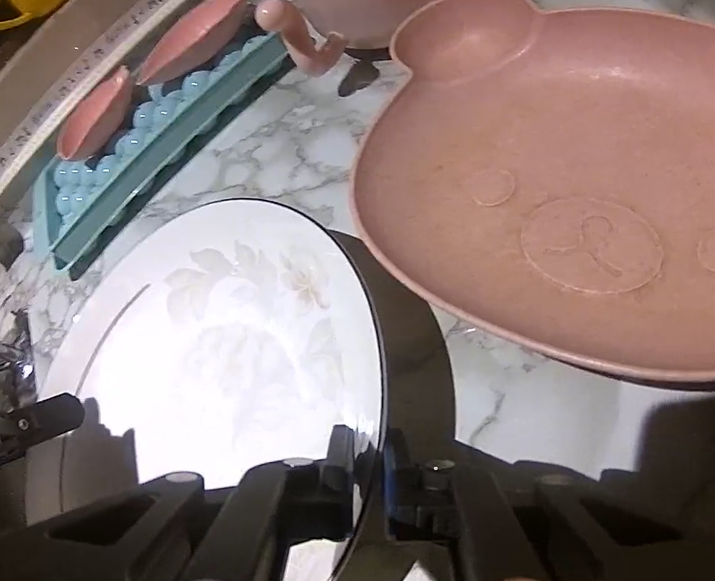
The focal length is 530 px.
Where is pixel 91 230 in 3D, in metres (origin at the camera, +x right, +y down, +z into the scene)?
(-0.178, -0.042, 0.329)

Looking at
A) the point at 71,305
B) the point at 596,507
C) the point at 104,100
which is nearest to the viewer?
the point at 596,507

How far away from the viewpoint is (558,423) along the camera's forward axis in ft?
0.543

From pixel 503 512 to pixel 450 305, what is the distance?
0.100 m

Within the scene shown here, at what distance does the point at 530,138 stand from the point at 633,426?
131 millimetres

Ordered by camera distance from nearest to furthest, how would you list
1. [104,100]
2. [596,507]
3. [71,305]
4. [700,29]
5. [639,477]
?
[596,507]
[639,477]
[700,29]
[71,305]
[104,100]

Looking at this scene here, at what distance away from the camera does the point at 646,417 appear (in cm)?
15.2

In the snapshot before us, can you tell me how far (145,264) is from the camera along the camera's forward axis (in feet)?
0.776

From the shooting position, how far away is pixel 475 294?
19.1 centimetres

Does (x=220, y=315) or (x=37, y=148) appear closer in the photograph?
(x=220, y=315)

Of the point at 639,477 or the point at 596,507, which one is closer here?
the point at 596,507

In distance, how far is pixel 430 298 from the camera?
0.539 ft

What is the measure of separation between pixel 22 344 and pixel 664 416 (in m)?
0.420

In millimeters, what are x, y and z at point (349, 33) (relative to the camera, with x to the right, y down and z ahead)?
(-5, -144, 278)

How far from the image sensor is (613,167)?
19.8cm

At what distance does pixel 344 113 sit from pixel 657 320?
0.655 ft

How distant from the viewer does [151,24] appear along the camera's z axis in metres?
0.388

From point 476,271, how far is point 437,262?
16mm

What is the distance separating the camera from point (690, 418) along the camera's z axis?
144 millimetres

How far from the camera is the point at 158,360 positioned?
0.227m

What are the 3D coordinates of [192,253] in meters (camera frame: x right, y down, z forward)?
(-0.071, -0.016, 0.225)

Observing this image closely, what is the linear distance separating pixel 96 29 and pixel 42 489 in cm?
36.1
